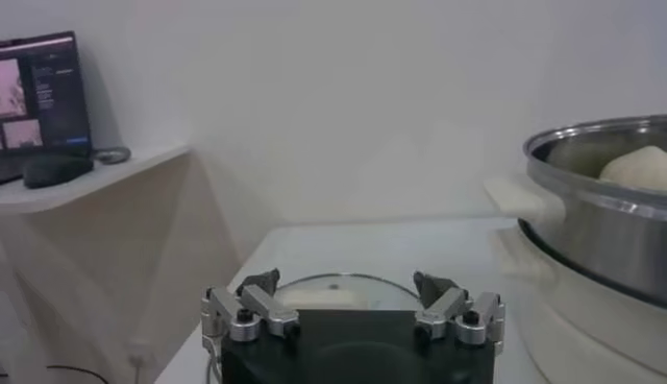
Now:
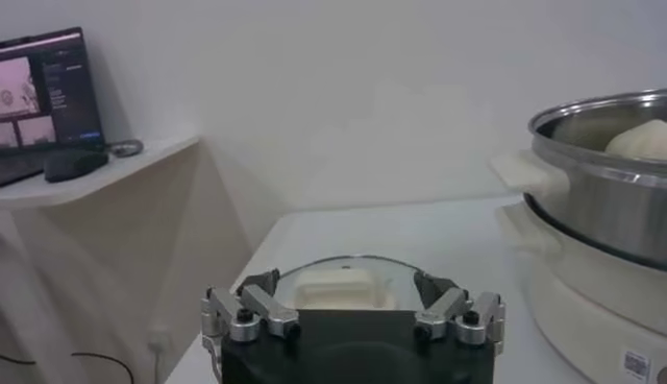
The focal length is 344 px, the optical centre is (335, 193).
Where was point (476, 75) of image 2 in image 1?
[471, 94]
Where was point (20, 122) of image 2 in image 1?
[6, 125]
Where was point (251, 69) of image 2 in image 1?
[245, 80]
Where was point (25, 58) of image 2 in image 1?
[14, 61]
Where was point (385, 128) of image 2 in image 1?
[378, 144]
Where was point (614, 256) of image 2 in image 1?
[611, 289]
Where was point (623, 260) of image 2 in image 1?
[621, 294]
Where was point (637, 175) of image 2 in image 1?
[634, 205]
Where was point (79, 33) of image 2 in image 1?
[72, 37]
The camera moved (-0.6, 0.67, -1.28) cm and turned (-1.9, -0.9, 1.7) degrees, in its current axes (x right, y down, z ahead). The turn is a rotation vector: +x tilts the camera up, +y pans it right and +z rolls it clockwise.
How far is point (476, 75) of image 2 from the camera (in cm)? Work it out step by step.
In image 1: (471, 94)
Lens distortion: small
With the camera's turn undone = (471, 94) rotated by (1.9, 0.9, -1.7) degrees = (476, 77)
Shift in y = 77 − 75 = 2 px, too small to triangulate
Depth ≈ 64.2 cm
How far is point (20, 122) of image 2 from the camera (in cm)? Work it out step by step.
In image 1: (6, 125)
Lens distortion: small
With the camera's turn undone = (6, 125) rotated by (1.9, 0.9, -1.7) degrees = (12, 124)
Shift in x = 12 − 20 = -8 px, too small to triangulate
Depth ≈ 82.2 cm
